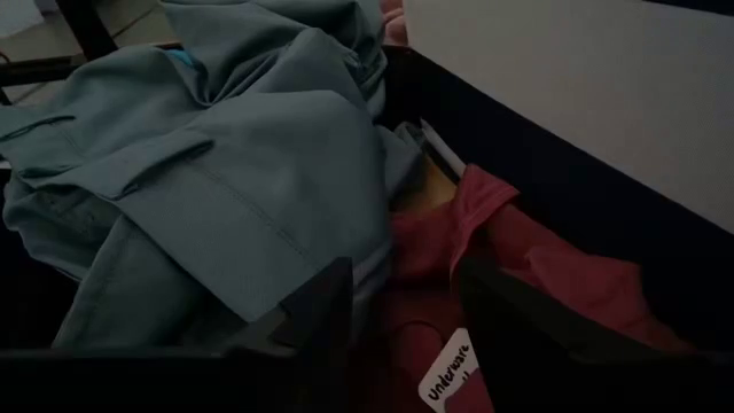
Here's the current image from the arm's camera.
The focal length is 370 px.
**Question:** Tell me how far it is between the white tag at column 445, row 369 and point column 436, row 192. I need it in meters.
**Answer:** About 0.167 m.

**Question:** how far away is point column 690, row 191 from the camera in this shot
I need it in meters.
**Answer:** It's about 0.128 m away.

**Question:** How far back from the lens is point column 445, row 37 in meters?
**Answer:** Close to 0.250 m.

**Question:** What's the distance to the white tag at column 445, row 369 from the camera position in meters?
**Answer:** Depth: 0.176 m.

**Question:** How far away from the viewer does point column 608, row 254 sit in meters?
**Answer:** Point column 608, row 254 sits about 0.173 m away.

